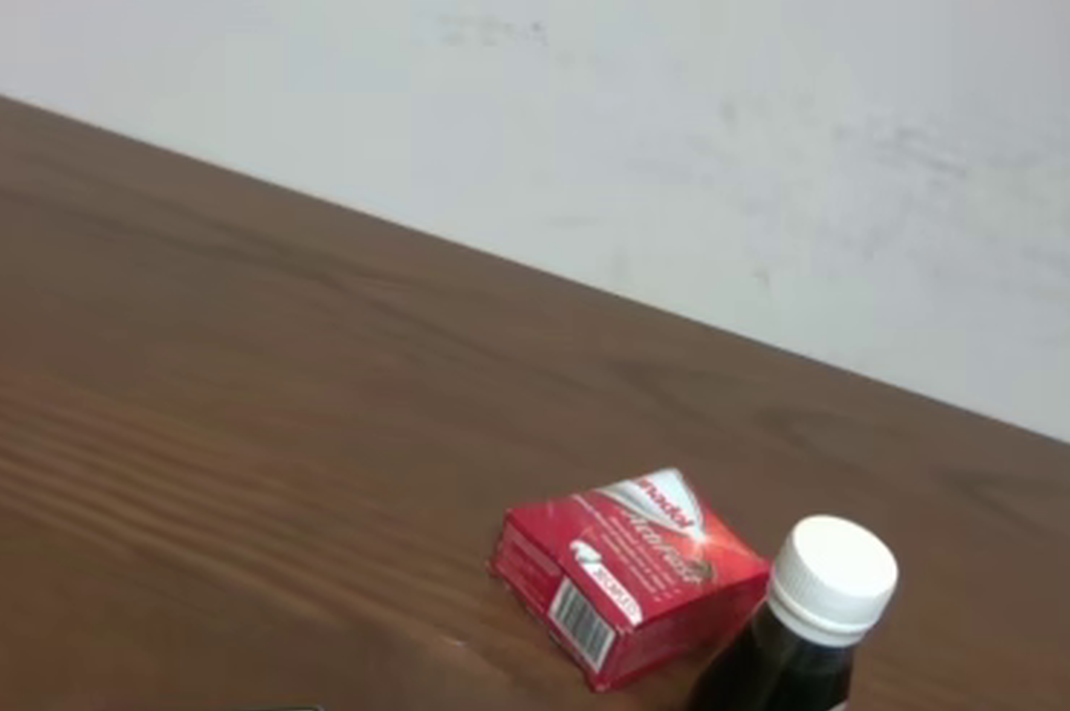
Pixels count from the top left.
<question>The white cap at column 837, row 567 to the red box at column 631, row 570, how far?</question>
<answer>10.5 centimetres.</answer>
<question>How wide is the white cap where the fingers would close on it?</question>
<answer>3.0 centimetres.</answer>
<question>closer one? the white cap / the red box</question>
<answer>The white cap.</answer>
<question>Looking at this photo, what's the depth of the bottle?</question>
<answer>25.6 centimetres.</answer>
